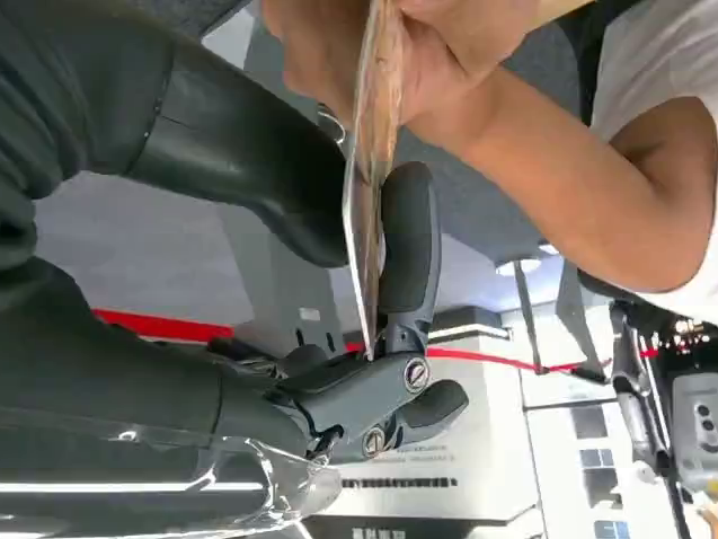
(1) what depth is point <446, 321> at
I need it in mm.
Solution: The camera is 5171 millimetres from point <446, 321>.
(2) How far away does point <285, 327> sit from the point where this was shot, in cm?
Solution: 104.0 centimetres or so.
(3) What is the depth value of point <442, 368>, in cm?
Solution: The depth is 500.8 centimetres.
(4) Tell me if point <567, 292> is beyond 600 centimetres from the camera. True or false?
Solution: False.
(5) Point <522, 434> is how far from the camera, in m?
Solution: 4.858 metres from the camera.
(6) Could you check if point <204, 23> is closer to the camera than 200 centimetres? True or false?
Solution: True.
